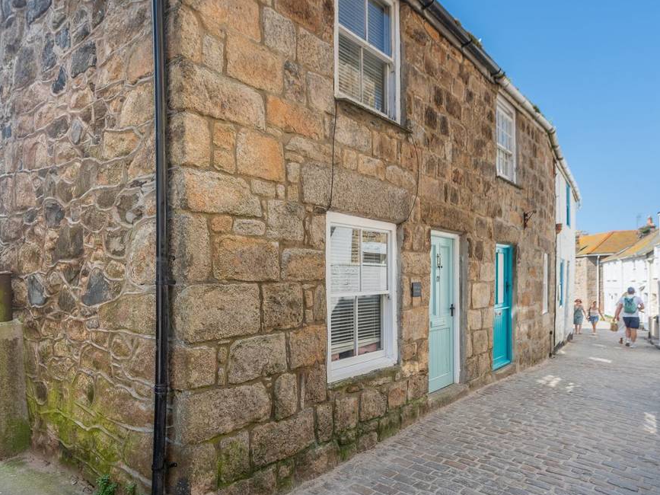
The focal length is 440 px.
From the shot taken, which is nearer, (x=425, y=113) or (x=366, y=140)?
(x=366, y=140)

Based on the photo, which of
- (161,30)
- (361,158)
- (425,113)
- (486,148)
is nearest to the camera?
(161,30)

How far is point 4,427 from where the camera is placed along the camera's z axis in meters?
3.87

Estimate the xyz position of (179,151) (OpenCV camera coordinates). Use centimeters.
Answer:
(-98, -62, 273)

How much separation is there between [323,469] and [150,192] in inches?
107

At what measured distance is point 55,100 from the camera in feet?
12.1

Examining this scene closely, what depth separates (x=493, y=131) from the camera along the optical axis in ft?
24.1

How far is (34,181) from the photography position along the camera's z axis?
12.8 feet

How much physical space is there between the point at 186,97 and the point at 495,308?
6.32m

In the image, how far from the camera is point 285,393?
3.45 metres

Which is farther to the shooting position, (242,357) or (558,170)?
(558,170)

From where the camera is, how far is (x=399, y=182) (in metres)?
4.91

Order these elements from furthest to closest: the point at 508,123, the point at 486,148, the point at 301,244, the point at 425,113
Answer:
1. the point at 508,123
2. the point at 486,148
3. the point at 425,113
4. the point at 301,244

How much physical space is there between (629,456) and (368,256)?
3.04 meters

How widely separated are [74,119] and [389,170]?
3.06 m

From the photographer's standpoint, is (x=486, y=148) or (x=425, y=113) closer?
(x=425, y=113)

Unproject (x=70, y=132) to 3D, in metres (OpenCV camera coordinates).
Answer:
(-2.26, -1.00, 3.54)

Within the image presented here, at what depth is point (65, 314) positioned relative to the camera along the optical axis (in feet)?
11.8

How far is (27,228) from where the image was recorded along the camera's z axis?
13.1 ft

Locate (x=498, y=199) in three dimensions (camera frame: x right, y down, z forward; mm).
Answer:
(2625, -763, 7474)

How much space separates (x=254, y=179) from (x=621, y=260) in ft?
97.8

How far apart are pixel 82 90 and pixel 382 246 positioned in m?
3.23

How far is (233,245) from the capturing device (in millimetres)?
3033
